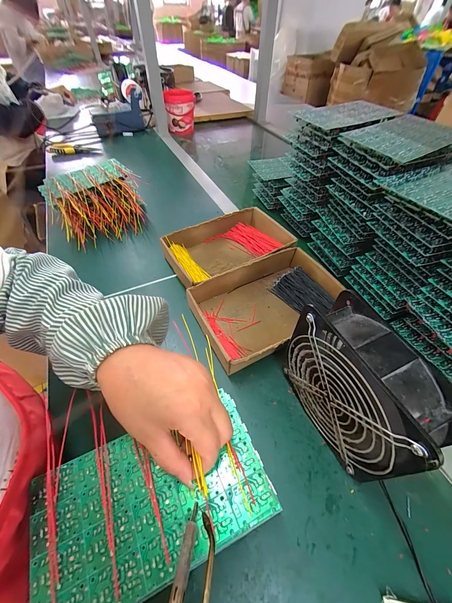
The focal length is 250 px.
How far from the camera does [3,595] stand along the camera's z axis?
6.48 inches

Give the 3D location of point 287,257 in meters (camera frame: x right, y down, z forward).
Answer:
(0.117, -0.083, 0.470)

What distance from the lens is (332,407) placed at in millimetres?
258

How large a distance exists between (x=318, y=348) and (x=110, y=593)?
239 mm

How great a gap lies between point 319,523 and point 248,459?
12.1 centimetres

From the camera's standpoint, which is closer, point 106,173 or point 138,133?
point 106,173

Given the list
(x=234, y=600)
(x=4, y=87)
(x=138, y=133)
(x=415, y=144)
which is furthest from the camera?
(x=4, y=87)

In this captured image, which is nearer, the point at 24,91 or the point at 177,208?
the point at 177,208

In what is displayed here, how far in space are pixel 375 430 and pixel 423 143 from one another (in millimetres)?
395

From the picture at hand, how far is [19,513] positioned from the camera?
0.178m

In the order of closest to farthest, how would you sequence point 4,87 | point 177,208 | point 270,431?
point 270,431 → point 177,208 → point 4,87

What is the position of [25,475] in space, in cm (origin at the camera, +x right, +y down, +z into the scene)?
(-14.9, 12.9, 18.4)

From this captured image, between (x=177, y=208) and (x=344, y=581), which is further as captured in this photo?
(x=177, y=208)

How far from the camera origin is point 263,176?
1.943 ft

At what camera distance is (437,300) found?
0.323 meters

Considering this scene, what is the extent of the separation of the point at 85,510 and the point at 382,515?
283mm

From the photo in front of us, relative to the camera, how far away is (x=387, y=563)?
233 mm

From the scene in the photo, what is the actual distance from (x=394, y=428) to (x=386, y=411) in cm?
1.3

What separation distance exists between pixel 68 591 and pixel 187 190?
2.400ft

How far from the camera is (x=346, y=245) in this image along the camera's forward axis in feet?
1.457

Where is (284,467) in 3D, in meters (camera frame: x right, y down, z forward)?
(0.067, 0.189, 0.282)

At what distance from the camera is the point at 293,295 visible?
1.416 ft

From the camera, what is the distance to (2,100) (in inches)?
42.17
